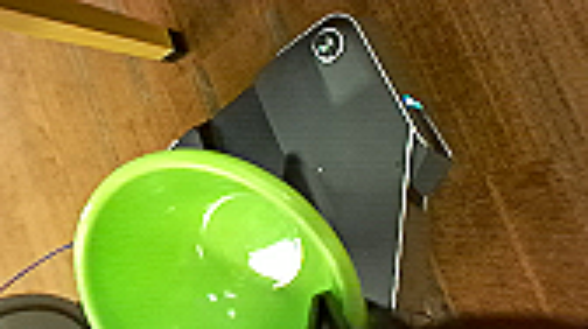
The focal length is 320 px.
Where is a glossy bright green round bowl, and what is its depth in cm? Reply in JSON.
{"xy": [208, 250], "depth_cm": 17.0}
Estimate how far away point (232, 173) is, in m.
0.14
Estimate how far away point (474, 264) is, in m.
0.73
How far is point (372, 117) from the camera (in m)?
0.51
